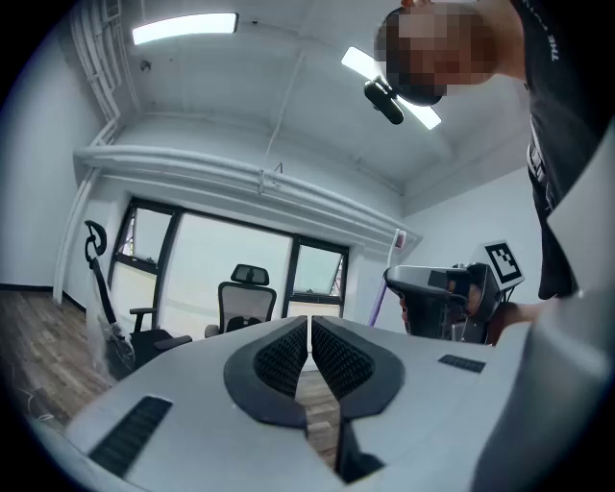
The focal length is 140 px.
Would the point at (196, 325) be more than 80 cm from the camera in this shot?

Yes.

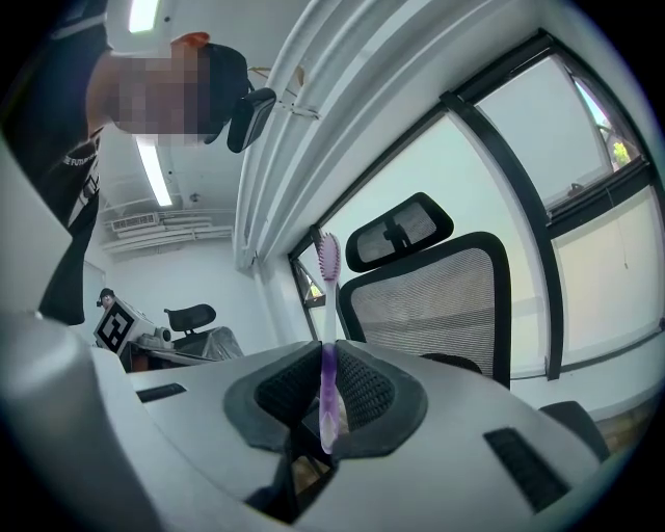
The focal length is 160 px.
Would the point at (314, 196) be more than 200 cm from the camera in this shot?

No.

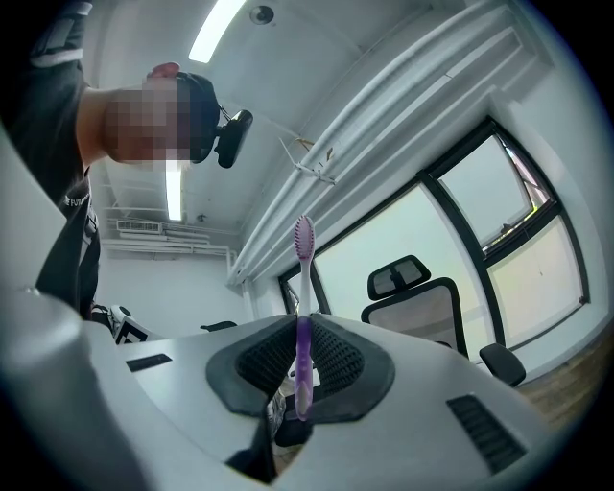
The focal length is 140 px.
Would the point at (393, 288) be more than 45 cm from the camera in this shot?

Yes.

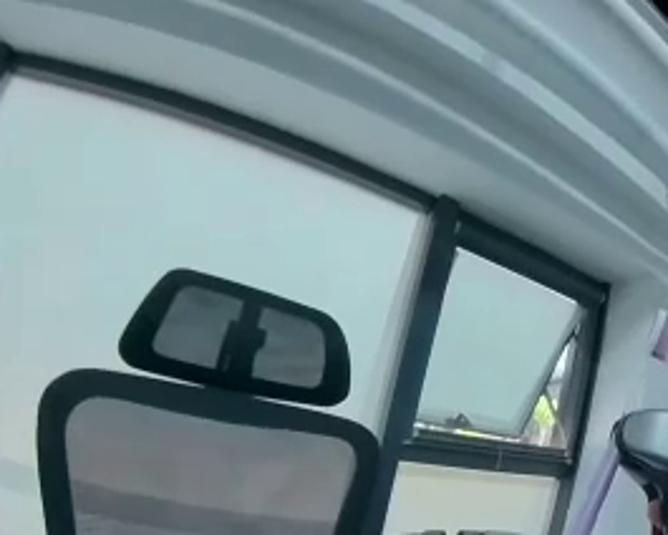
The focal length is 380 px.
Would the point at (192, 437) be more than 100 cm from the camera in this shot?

No.

